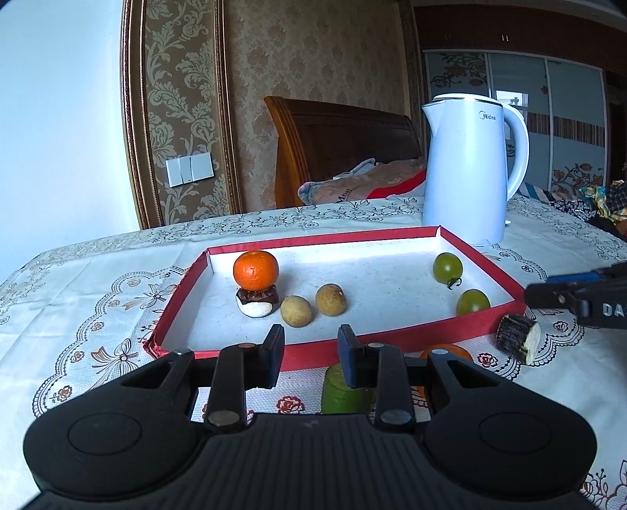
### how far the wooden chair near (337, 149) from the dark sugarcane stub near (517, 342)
143.1 centimeters

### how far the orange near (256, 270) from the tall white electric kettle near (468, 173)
34.1 centimeters

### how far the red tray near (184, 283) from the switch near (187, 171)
74.4 centimeters

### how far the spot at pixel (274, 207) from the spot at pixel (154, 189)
61.7 centimeters

